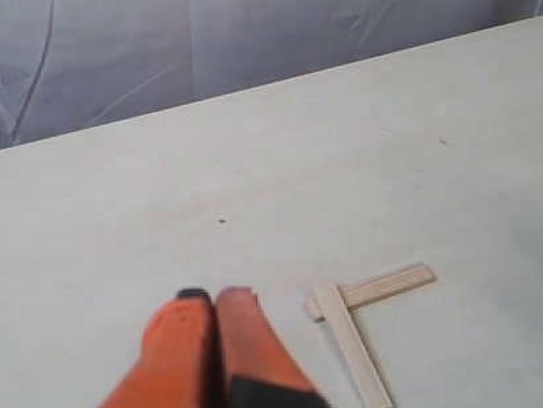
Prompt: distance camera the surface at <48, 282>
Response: 535 mm

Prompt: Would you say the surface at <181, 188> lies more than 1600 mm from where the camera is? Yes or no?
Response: No

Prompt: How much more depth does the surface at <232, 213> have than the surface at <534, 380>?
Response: 113 mm

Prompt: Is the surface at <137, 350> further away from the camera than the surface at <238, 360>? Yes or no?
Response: Yes

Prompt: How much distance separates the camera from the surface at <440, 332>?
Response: 521 mm

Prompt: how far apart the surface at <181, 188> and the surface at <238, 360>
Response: 548 mm

